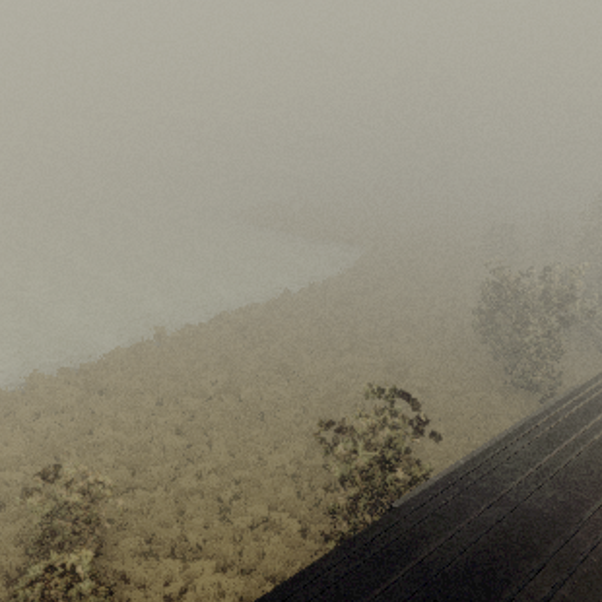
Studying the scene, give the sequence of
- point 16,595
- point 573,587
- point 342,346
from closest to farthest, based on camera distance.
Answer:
point 573,587, point 16,595, point 342,346

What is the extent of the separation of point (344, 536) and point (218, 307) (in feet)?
77.9

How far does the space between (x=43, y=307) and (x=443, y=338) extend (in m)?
21.9

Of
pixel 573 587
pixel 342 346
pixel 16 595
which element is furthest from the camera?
pixel 342 346

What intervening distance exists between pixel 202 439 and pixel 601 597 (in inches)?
575

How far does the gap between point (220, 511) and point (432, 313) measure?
22.5m

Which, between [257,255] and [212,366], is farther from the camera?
[257,255]

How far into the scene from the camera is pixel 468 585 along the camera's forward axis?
7447mm

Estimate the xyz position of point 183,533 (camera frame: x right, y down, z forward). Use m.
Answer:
(-3.18, 6.26, 15.87)

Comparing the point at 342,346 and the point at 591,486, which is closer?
the point at 591,486

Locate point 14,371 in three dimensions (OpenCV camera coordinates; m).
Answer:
(-12.19, 3.06, 25.49)

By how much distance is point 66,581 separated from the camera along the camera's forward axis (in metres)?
11.8

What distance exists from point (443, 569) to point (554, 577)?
145 centimetres

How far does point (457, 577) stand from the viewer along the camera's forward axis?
757cm

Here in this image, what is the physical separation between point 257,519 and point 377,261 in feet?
111

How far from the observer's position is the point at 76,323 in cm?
3219

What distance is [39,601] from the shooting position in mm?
11203

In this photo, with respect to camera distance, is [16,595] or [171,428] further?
[171,428]

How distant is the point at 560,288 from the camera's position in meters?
26.5
